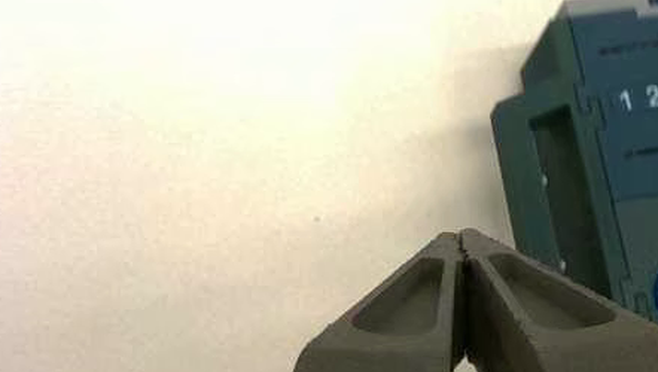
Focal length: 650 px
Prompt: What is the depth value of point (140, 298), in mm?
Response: 396

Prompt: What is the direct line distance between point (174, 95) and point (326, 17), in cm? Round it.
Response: 11

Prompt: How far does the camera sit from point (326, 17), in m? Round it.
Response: 0.42

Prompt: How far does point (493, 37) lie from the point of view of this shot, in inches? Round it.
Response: 16

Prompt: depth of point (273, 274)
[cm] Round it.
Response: 39

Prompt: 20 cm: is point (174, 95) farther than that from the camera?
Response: yes

